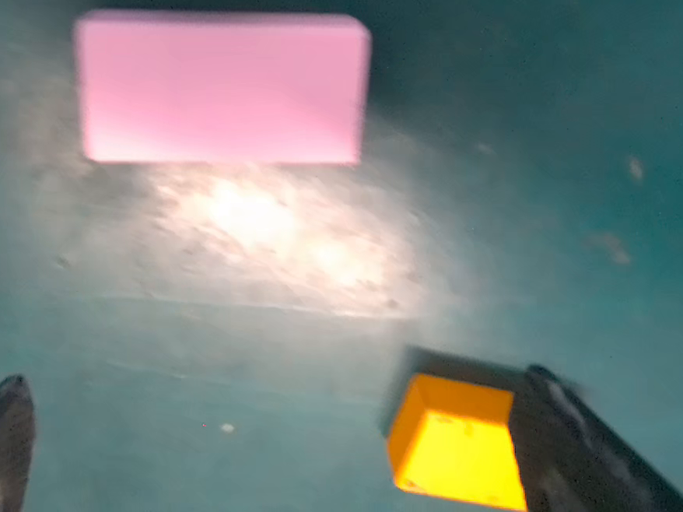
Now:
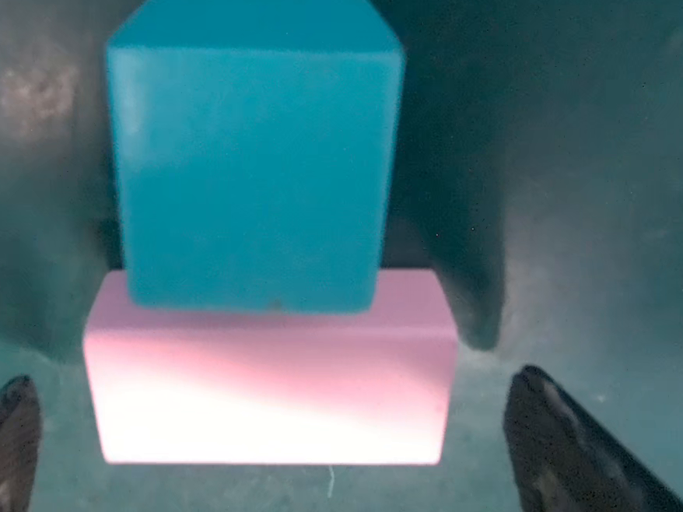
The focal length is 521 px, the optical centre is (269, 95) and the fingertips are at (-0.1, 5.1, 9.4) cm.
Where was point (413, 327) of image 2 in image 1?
[334, 31]
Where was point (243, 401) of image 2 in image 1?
[203, 94]
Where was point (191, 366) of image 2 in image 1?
[163, 56]
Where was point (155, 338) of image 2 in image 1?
[135, 29]
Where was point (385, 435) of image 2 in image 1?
[313, 129]
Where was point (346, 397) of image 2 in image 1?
[283, 91]
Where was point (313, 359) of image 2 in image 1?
[258, 55]
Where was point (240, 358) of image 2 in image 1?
[202, 51]
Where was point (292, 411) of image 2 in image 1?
[241, 103]
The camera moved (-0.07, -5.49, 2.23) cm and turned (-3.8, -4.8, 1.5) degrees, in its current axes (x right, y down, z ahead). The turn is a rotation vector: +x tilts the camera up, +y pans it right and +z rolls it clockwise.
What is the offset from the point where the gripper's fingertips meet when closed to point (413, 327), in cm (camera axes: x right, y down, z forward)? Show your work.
Match in image 1: (334, 31)
Lens distortion: small
Without the rotation = (334, 31) rotated by (3.8, 4.8, -1.5) degrees = (378, -8)
Disparity in y = -8 − 327 = -335 px
Pixels from centre = -8 − 95 = -103 px
Depth = (focal length × move down − pixels from centre × move ahead) ÷ disparity = (521 × (-5.49) − (-103) × 2.23) ÷ (-335) = (-2860.29 − (-229.69)) ÷ (-335) = -2630.6 ÷ (-335) = 7.9 cm
Right of the camera ≈ 2.2 cm
Down from the camera ≈ 3.2 cm
Offset = (right, down, depth) − fingertips = (2.2, 3.2, 7.9) − (-0.1, 5.1, 9.4) = (2.3, -1.9, -1.5) cm
Between the fingers? no
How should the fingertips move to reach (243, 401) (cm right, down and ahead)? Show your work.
Match in image 1: (203, 94)
Lens distortion: small
Without the rotation = (203, 94) rotated by (3.8, 4.8, -1.5) degrees = (246, 61)
Disparity in y = 61 − 401 = -340 px
Pixels from centre = 61 − 95 = -34 px
Depth = (focal length × move down − pixels from centre × move ahead) ÷ disparity = (521 × (-5.49) − (-34) × 2.23) ÷ (-340) = (-2860.29 − (-75.82)) ÷ (-340) = -2784.47 ÷ (-340) = 8.2 cm
Right of the camera ≈ -0.4 cm
Down from the camera ≈ 4.4 cm
Offset = (right, down, depth) − fingertips = (-0.4, 4.4, 8.2) − (-0.1, 5.1, 9.4) = (-0.3, -0.7, -1.2) cm
Between the fingers? maybe
